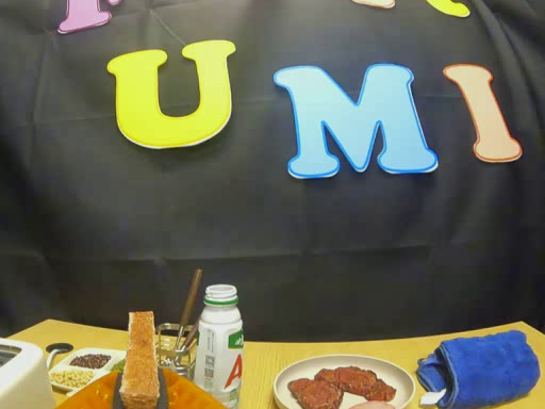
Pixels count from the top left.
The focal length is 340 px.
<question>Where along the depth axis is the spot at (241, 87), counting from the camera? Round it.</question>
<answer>76 centimeters.</answer>
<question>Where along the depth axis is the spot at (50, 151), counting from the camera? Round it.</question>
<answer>71 centimeters.</answer>
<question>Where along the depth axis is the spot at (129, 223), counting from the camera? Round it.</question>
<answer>71 centimeters.</answer>
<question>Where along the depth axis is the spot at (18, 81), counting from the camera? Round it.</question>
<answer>71 centimeters.</answer>
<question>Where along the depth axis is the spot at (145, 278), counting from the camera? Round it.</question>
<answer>71 centimeters.</answer>
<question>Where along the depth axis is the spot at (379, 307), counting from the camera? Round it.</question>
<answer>74 centimeters.</answer>
